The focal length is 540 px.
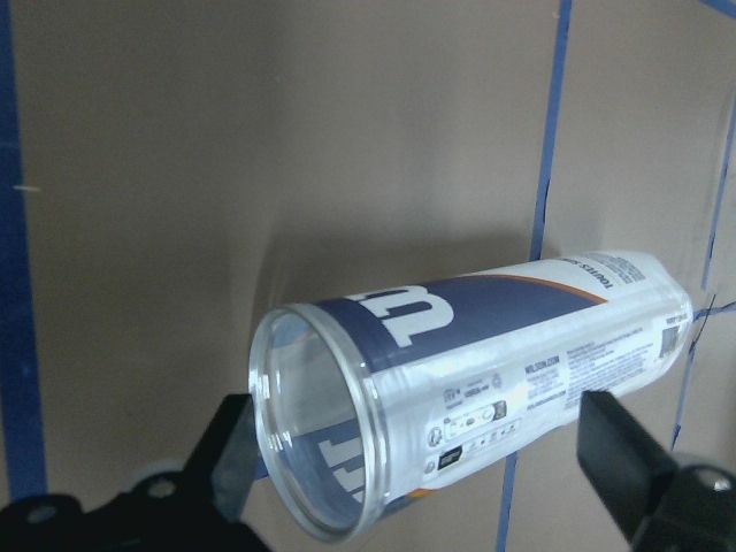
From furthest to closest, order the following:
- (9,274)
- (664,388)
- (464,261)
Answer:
(664,388), (464,261), (9,274)

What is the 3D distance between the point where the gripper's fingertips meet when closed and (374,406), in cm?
1.6

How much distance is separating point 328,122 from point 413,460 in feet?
0.40

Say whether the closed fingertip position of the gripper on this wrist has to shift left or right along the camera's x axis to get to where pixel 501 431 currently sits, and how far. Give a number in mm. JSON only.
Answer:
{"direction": "right", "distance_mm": 30}

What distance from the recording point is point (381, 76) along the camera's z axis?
211 mm

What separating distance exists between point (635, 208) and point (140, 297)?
0.31 meters

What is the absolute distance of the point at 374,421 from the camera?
5.86 inches

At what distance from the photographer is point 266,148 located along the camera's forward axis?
18.8 cm

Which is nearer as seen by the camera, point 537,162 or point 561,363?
point 561,363

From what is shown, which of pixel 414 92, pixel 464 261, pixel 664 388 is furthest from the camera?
pixel 664 388

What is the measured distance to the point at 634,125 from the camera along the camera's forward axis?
0.33 meters

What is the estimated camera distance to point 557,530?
38.6 centimetres

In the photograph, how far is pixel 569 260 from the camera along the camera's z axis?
0.25 meters

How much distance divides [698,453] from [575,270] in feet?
1.37

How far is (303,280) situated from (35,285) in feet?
0.29

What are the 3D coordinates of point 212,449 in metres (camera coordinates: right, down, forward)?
(-0.035, 0.038, 0.115)

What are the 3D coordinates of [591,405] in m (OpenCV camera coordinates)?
(0.054, 0.033, 0.135)

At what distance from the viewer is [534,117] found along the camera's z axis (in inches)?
10.72

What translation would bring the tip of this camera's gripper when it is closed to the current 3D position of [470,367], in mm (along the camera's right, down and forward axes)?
(18, -9, 13)

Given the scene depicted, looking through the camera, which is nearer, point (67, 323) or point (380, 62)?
point (67, 323)

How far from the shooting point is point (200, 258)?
0.598 feet

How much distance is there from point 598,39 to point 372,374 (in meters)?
0.24

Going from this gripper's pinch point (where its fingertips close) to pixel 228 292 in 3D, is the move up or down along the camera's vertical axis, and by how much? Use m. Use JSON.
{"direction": "up", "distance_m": 0.032}

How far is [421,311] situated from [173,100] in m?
0.10

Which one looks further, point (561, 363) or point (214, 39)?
point (561, 363)

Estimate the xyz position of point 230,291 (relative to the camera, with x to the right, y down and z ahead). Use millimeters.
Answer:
(-52, 6, 192)

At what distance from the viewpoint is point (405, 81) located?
0.717 feet
